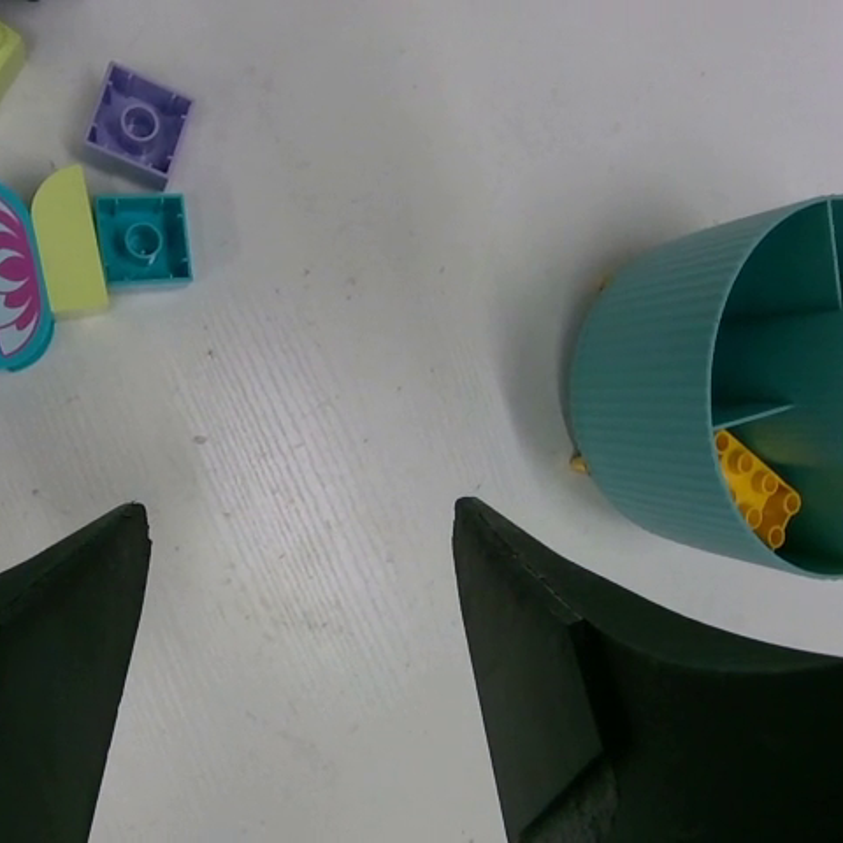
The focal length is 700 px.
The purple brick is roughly 31mm across.
